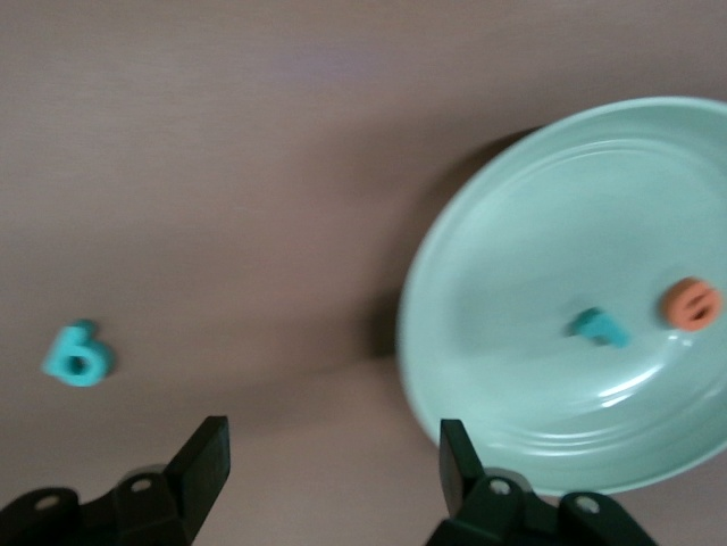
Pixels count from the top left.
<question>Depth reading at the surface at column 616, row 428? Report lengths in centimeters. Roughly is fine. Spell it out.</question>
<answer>Twenty-four centimetres.</answer>
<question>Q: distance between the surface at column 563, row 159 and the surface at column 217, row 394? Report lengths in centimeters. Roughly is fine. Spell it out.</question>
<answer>Twenty-one centimetres.</answer>
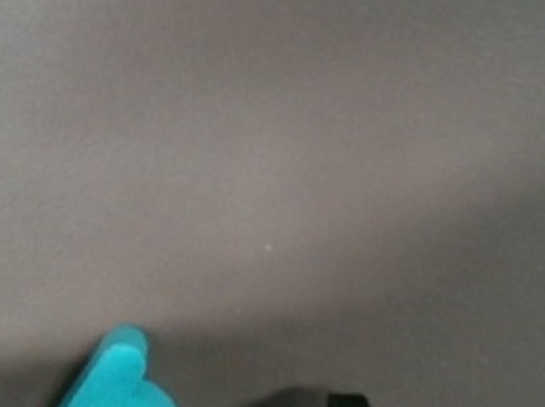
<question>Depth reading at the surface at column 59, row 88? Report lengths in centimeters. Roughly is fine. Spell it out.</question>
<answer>Fourteen centimetres.</answer>
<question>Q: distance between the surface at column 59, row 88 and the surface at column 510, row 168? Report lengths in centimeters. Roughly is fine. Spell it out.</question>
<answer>Eight centimetres.</answer>
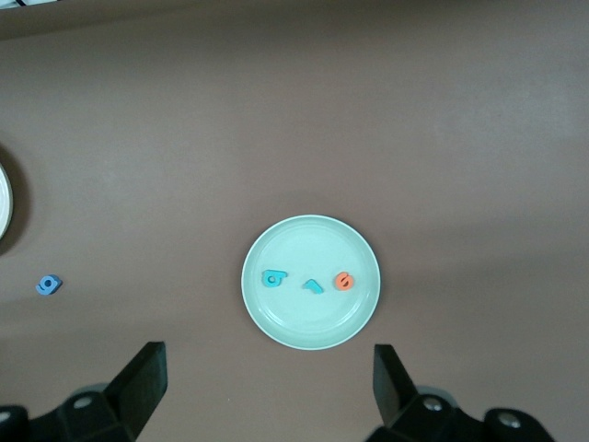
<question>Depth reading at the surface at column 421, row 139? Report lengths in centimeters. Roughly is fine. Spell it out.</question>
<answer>Fifty-one centimetres.</answer>
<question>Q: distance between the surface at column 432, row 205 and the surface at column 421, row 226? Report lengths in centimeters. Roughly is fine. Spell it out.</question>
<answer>Three centimetres.</answer>
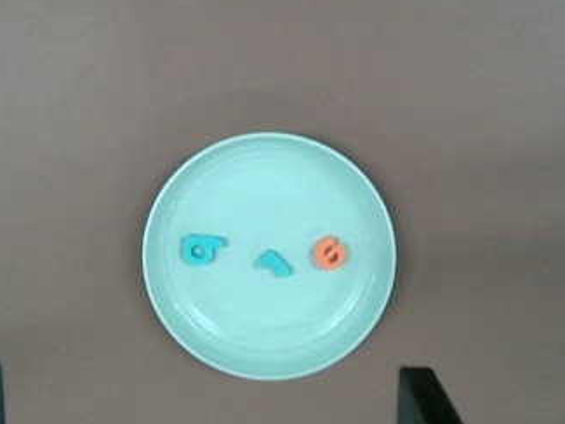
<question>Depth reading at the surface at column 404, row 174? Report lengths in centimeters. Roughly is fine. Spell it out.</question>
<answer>Fifty-five centimetres.</answer>
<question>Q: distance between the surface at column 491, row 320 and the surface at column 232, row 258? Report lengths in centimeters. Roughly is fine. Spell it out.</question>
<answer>Twenty-two centimetres.</answer>
